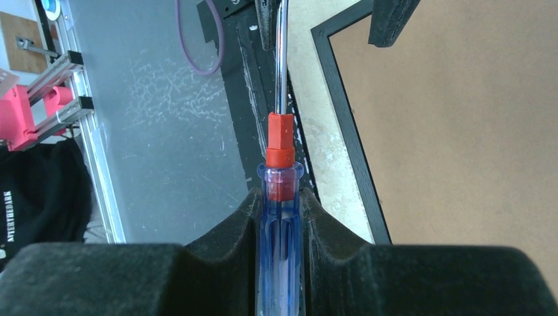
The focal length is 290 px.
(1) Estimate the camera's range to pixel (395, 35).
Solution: In camera coordinates, pixel (395, 35) has a depth of 133 mm.
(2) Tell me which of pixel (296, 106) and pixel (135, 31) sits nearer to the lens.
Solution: Depth-wise, of pixel (296, 106) and pixel (135, 31), the nearer is pixel (296, 106).
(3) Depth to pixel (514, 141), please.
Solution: The camera is separated from pixel (514, 141) by 276 mm.
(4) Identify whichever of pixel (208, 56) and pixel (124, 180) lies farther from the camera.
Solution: Between pixel (208, 56) and pixel (124, 180), the object deeper in the scene is pixel (124, 180).
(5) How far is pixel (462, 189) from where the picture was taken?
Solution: The camera is separated from pixel (462, 189) by 304 mm.
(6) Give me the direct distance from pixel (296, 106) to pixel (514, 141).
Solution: Going straight from pixel (296, 106) to pixel (514, 141) covers 256 mm.
